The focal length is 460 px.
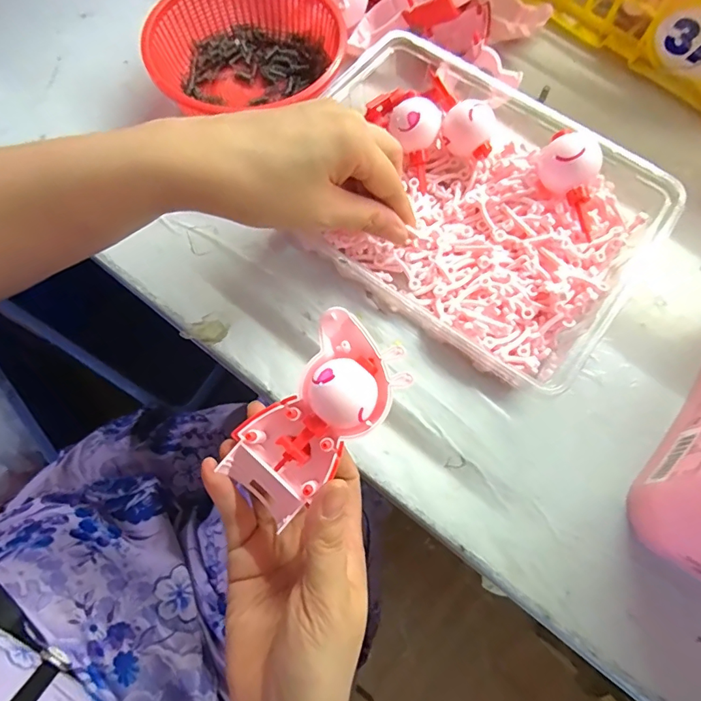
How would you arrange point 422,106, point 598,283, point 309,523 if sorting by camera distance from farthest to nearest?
point 422,106 → point 598,283 → point 309,523

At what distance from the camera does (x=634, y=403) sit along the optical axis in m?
0.278

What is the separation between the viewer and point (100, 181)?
20.9 cm

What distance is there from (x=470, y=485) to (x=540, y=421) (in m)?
0.058

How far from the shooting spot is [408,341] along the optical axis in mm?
288

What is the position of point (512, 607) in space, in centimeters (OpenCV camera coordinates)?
(30.8, 48.9, 86.8)

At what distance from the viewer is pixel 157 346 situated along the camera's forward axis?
3.056ft

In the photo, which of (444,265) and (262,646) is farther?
(444,265)

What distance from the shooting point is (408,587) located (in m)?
0.901

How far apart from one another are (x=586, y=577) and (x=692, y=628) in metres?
0.057

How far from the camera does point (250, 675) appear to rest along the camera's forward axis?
0.214m

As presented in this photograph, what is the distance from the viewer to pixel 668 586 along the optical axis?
0.244 meters

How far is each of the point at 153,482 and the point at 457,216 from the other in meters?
0.354

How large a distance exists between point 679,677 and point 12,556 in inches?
16.51

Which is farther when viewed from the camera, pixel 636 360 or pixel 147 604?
pixel 147 604

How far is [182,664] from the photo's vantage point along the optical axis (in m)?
0.302

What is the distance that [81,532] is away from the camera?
365mm

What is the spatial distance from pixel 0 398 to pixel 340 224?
90.2 centimetres

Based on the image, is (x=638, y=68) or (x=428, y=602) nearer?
(x=638, y=68)

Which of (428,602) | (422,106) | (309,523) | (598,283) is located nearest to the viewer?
(309,523)

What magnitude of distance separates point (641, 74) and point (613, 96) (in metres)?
0.022

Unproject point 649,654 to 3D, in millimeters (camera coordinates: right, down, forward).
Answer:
(154, 156, 234)

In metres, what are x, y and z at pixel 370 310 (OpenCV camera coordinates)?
(0.013, -0.026, 0.295)
